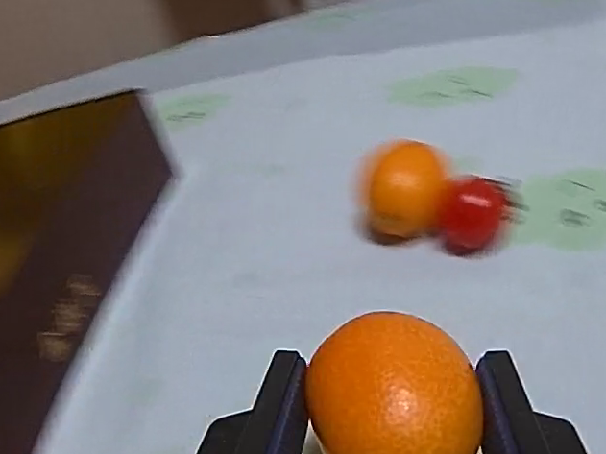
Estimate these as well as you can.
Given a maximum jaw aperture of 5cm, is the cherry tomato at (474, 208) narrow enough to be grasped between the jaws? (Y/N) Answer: Y
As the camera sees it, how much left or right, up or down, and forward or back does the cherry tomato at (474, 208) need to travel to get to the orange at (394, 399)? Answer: 2.9cm left, 3.5cm down, 10.5cm back
